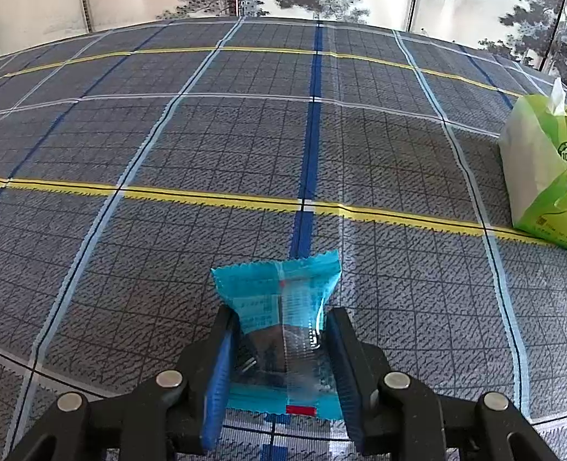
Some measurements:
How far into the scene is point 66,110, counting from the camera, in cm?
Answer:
About 23.4 cm.
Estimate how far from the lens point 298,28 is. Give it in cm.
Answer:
About 36.2 cm.
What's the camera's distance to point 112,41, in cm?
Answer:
About 35.1 cm.
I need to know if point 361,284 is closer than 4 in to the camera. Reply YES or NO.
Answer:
NO.
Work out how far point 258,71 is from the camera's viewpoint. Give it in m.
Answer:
About 0.271 m.
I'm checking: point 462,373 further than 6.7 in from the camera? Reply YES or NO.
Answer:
NO.
